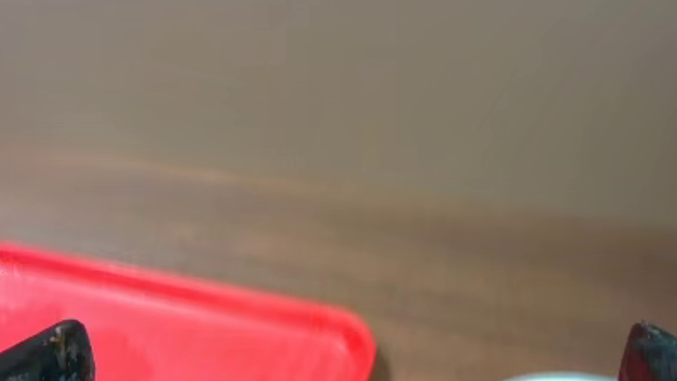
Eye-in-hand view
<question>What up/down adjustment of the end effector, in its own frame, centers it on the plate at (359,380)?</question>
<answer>In the gripper's frame, the plate at (359,380) sits relative to its pointing line, up or down, at 8.9 inches down.</answer>
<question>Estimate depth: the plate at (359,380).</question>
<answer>From the lens, the plate at (359,380) is about 14.6 inches away.</answer>
